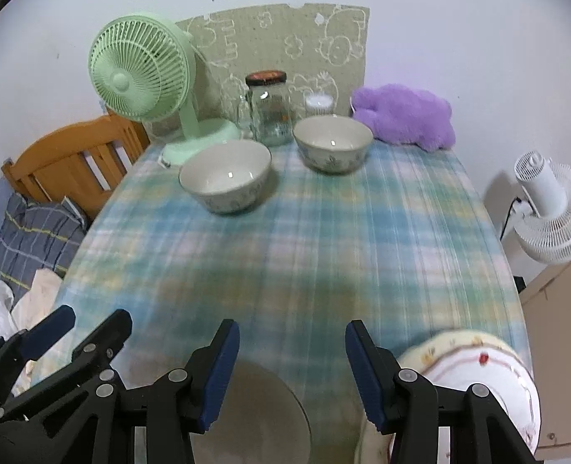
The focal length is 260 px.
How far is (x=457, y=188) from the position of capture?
15.19 inches

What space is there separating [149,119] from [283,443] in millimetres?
500

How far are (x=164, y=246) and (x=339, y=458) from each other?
341mm

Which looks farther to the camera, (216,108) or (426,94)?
(216,108)

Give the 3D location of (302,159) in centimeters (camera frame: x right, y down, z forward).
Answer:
(3.0, -13.2, 45.0)

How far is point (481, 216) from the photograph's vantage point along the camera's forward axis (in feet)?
1.118

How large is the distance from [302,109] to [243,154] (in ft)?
0.866

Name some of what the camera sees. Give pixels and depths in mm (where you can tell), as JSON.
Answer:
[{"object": "white floor fan", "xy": [551, 213]}, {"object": "large grey bowl", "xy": [252, 438], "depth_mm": 134}]

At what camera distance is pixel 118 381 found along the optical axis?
0.070 meters

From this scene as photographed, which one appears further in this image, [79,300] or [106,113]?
[106,113]

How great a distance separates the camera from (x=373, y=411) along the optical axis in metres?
0.064

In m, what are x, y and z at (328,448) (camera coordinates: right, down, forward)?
(0.038, 0.196, 0.169)

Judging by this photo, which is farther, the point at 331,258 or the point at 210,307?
the point at 331,258

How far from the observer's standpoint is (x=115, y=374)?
0.071 meters

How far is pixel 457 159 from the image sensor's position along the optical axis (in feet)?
1.469

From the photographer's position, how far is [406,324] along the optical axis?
0.244m

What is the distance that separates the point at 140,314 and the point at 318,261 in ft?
0.766

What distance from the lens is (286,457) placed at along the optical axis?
0.121 metres
